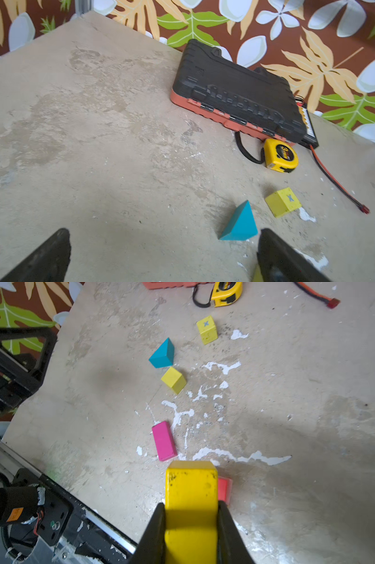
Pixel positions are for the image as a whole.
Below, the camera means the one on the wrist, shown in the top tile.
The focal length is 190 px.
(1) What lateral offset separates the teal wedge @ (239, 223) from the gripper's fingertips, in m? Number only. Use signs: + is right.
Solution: 0.094
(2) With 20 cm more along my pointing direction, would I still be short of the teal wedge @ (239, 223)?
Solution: no
